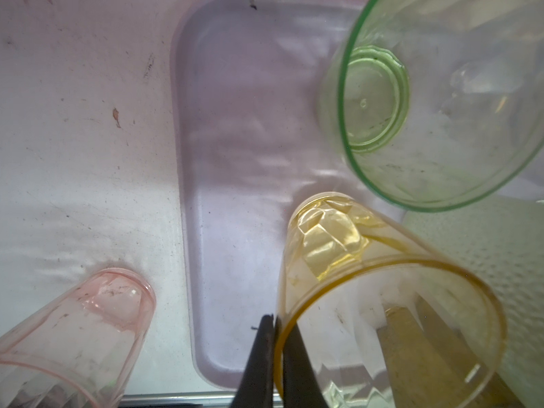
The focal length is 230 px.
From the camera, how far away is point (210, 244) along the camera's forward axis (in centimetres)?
16.7

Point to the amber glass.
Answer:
(389, 300)

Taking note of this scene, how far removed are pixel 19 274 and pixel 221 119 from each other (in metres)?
0.19

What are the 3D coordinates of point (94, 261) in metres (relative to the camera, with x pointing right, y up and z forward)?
(-0.132, -0.040, 0.172)

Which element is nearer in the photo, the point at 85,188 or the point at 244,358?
the point at 85,188

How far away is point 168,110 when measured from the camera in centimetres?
14.0

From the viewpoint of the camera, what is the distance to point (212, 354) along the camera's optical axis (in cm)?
20.1

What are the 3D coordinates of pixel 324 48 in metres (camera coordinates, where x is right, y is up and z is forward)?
(0.030, 0.084, 0.130)

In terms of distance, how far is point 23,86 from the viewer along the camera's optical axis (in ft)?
0.44

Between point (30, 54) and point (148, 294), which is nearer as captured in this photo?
point (30, 54)

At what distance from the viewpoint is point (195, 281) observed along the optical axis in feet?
0.58

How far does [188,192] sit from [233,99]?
0.06 m

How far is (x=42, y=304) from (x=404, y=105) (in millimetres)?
297

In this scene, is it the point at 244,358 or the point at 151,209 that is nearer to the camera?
the point at 151,209

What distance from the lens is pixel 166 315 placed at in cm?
19.0

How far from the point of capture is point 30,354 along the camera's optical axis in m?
0.11

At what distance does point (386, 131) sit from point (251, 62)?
91 mm

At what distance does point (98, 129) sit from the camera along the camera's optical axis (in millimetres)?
142
